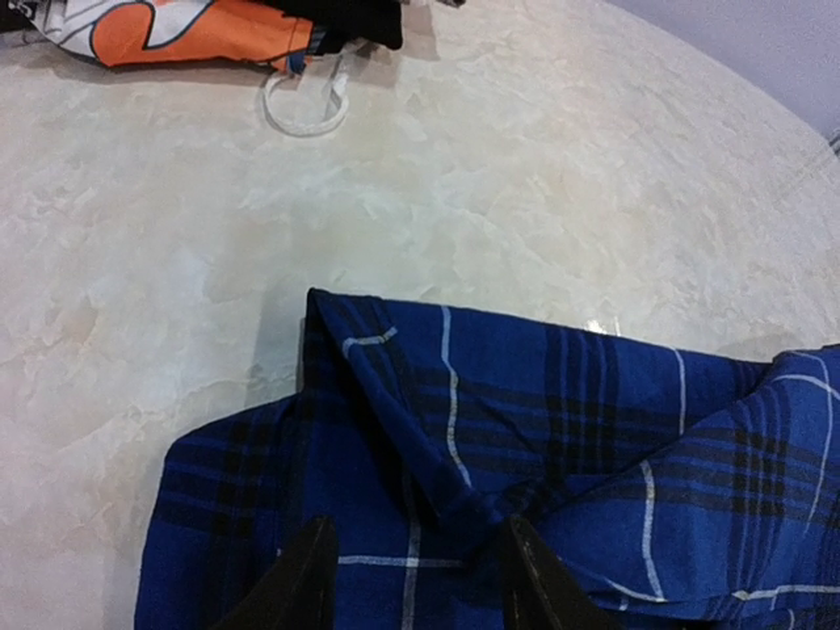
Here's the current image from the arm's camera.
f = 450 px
Projected onto the approach axis, the distance from the fingertips to the plaid cloth at column 677, row 473 comes to 32 mm.
Lining my fingers up with the plaid cloth at column 677, row 473 takes a sideways move of 90 mm to the right.
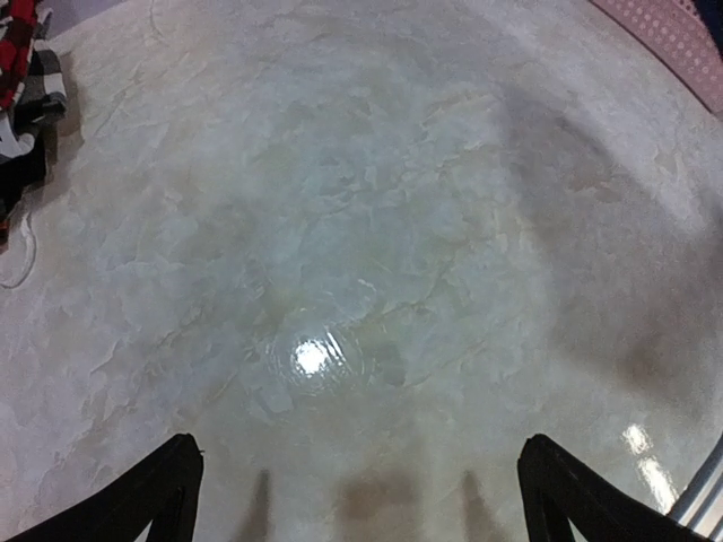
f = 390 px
Projected onto the approach axis, the distance from the fingertips to the cloth at column 41, row 106 comes to 167 mm.
Lining my fingers up with the cloth at column 41, row 106 takes a sideways move of 235 mm to the left.
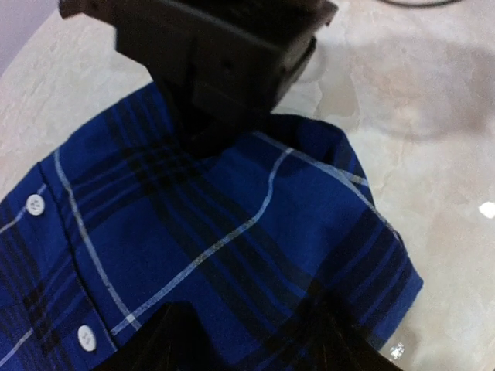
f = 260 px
Projected onto the approach axis, the distance from the fingertips to the plaid cloth at column 258, row 231 comes to 29 mm.
Lining my fingers up with the white button at column 87, row 338 takes a sideways move of 74 mm to the left.
